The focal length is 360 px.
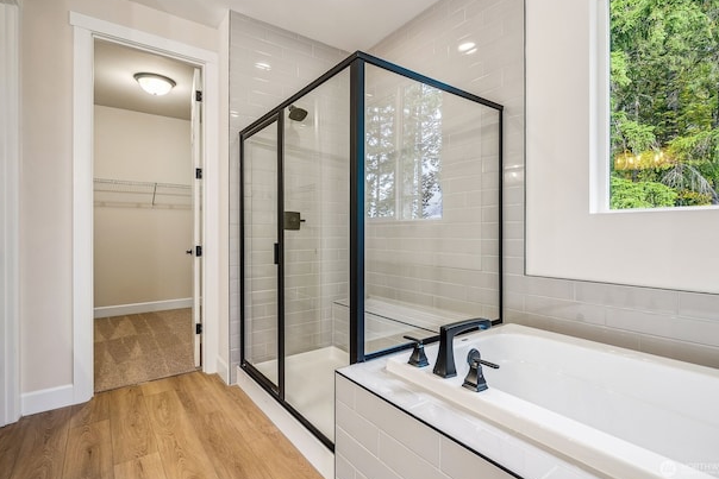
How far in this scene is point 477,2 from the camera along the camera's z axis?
2128mm

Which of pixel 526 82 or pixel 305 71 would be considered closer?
pixel 526 82

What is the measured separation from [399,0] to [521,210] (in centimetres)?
162

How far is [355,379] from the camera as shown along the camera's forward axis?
130 cm

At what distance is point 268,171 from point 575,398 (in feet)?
6.80

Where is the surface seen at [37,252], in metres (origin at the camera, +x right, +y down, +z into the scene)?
(-1.88, 0.08, 2.14)

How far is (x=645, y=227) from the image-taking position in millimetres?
1505

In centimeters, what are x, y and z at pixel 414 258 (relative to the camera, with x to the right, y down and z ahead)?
(35, 12, 224)

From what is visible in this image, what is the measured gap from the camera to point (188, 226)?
493cm

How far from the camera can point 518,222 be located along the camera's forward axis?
1944 millimetres

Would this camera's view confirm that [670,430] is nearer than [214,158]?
Yes

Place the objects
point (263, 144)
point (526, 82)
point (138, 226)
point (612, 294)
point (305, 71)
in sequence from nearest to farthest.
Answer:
point (612, 294), point (526, 82), point (263, 144), point (305, 71), point (138, 226)

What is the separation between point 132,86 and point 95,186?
4.27 ft

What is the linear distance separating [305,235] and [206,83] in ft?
4.65

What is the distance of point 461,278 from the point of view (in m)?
2.15

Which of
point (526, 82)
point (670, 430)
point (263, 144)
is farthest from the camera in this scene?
point (263, 144)

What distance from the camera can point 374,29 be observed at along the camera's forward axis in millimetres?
2728

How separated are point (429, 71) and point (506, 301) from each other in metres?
1.60

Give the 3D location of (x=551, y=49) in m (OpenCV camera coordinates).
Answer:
(0.96, -0.95, 1.78)

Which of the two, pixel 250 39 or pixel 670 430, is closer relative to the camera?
pixel 670 430

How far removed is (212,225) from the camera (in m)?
2.69

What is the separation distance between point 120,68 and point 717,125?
4291 millimetres

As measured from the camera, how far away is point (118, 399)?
2.32 metres
